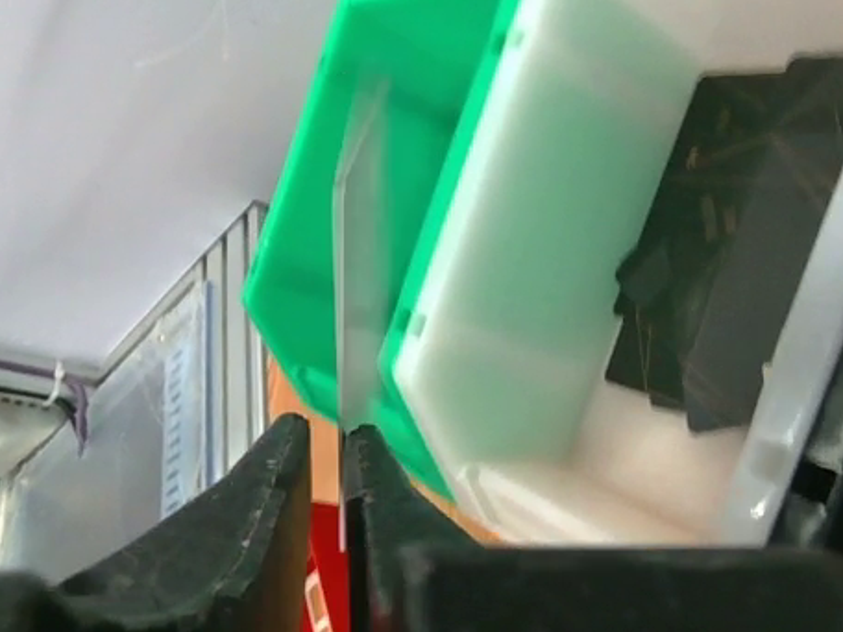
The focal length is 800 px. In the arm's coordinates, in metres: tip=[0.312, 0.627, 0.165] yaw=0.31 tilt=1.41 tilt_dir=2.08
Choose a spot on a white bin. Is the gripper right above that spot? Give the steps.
White bin: pixel (544, 230)
Going straight down, the gripper lands at: (683, 520)
Offset right in the image: about -0.012 m
Offset up in the image: about 0.089 m
Image right, in the arm's axes = (cos(yaw), sin(yaw)) = (cos(0.31), sin(0.31)) = (0.952, 0.305)
Image up, in the arm's axes = (-sin(yaw), cos(yaw)) = (-0.305, 0.952)
Move = offset right * image right + offset up * image up = -0.012 * (0.952, 0.305) + 0.089 * (-0.305, 0.952) = (-0.039, 0.081) m
New position = tip + move = (0.312, 0.627) + (-0.039, 0.081) = (0.273, 0.708) m
Distance to move = sqrt((-0.039)^2 + 0.081^2) = 0.090 m
Lined up (within 0.02 m)? 0.090 >= 0.02, so no
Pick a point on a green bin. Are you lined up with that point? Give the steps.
Green bin: pixel (415, 63)
Going straight down, the gripper lands at: (683, 520)
Offset right in the image: about -0.067 m
Offset up in the image: about 0.199 m
Image right, in the arm's axes = (cos(yaw), sin(yaw)) = (cos(0.31), sin(0.31)) = (0.952, 0.305)
Image up, in the arm's axes = (-sin(yaw), cos(yaw)) = (-0.305, 0.952)
Move = offset right * image right + offset up * image up = -0.067 * (0.952, 0.305) + 0.199 * (-0.305, 0.952) = (-0.124, 0.169) m
New position = tip + move = (0.312, 0.627) + (-0.124, 0.169) = (0.188, 0.796) m
Distance to move = sqrt((-0.124)^2 + 0.169^2) = 0.210 m
Lined up (within 0.02 m)? 0.210 >= 0.02, so no
